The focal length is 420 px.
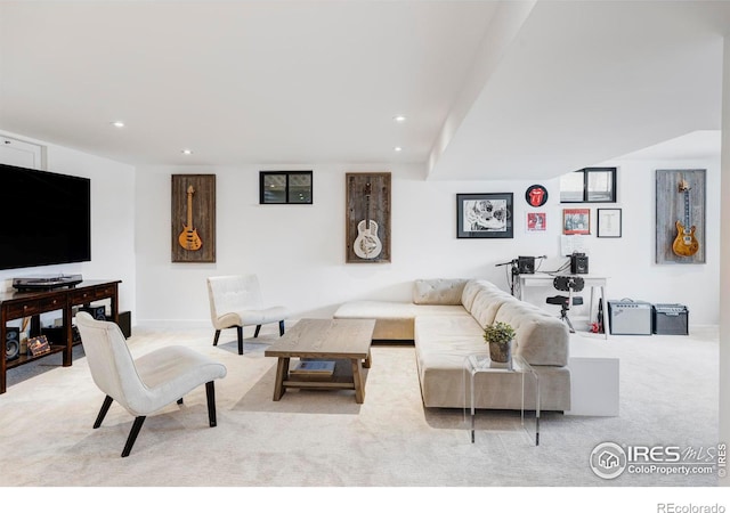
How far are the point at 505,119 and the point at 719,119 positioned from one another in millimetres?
1454

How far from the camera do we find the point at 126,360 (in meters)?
2.32

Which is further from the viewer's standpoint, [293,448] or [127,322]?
[127,322]

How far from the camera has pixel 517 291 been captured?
560 cm

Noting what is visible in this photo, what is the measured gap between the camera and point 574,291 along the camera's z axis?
525 cm

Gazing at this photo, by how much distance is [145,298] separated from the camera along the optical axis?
5984mm

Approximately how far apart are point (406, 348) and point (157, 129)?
11.4ft

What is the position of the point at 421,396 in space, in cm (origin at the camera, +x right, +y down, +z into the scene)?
(44, 110, 327)

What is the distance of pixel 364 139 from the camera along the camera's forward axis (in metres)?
4.44

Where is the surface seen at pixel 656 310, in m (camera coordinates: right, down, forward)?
(3.79, 0.71, 5.42)

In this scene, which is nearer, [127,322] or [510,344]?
[510,344]

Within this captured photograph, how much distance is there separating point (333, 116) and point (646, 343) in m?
4.46

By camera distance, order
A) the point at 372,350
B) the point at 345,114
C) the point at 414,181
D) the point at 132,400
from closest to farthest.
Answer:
the point at 132,400 < the point at 345,114 < the point at 372,350 < the point at 414,181

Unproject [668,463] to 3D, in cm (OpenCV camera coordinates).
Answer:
(170, 116, 233)

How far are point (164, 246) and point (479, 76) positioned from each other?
5131mm

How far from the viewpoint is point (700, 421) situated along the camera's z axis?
2805mm

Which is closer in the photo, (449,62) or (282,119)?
(449,62)

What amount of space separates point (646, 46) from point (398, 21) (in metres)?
1.10

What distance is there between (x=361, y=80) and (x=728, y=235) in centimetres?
216

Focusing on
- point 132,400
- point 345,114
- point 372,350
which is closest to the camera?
point 132,400

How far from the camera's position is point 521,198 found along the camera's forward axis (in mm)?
5711

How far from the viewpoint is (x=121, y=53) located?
7.89ft

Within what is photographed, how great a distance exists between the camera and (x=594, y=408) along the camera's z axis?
9.40 feet
